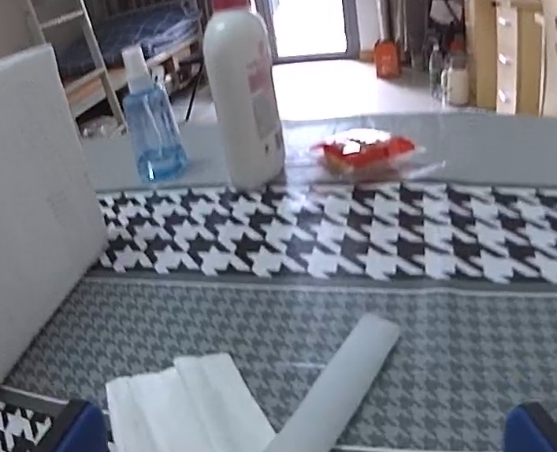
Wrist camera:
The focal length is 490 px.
From where the picture was taken, pixel <340, 269> is about 1.0 ft away.
Given pixel <76, 100> and pixel <272, 317>, the farther one from the lens is pixel <76, 100>.
The z-distance from the camera to pixel <427, 38> is 9.9 ft.
Seen from the camera, pixel <99, 100> lies at a depth of 7.8 ft.
Of the two, pixel <492, 438> and pixel <11, 42>, the farther is pixel <11, 42>.
